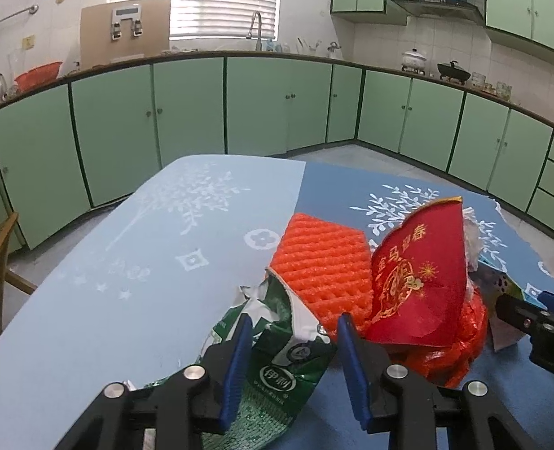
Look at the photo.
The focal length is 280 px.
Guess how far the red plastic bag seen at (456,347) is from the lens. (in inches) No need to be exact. about 4 in
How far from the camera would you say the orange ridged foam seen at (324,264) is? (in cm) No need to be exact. about 17 cm
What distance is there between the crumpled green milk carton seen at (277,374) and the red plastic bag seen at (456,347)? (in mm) about 98 mm
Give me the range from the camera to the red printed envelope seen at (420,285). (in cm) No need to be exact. about 12 cm
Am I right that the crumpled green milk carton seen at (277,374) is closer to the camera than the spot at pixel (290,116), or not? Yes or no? yes
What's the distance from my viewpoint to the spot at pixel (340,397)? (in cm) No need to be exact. about 13 cm
